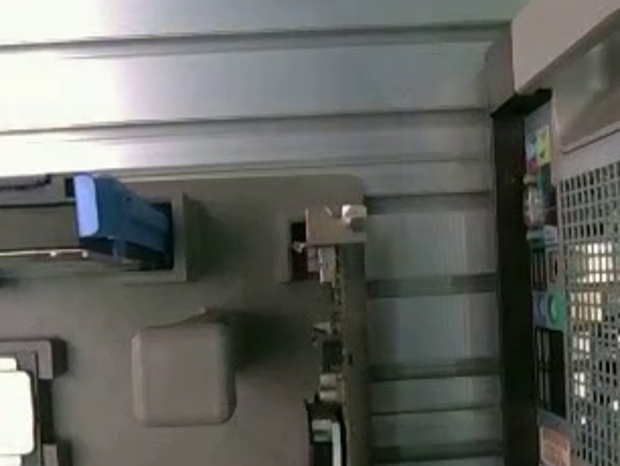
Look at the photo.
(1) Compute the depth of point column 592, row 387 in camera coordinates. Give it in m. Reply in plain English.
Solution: Point column 592, row 387 lies at roughly 0.297 m from the camera.
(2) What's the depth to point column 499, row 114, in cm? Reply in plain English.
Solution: In camera coordinates, point column 499, row 114 has a depth of 36.7 cm.
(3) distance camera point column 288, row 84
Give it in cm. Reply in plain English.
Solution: The estimated depth of point column 288, row 84 from the camera is 38.4 cm.
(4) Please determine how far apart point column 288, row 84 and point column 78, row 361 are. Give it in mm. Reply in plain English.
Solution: Taking depth into account, point column 288, row 84 and point column 78, row 361 are 163 mm apart.
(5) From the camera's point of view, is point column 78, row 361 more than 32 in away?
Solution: No.
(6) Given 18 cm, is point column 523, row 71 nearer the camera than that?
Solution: No.
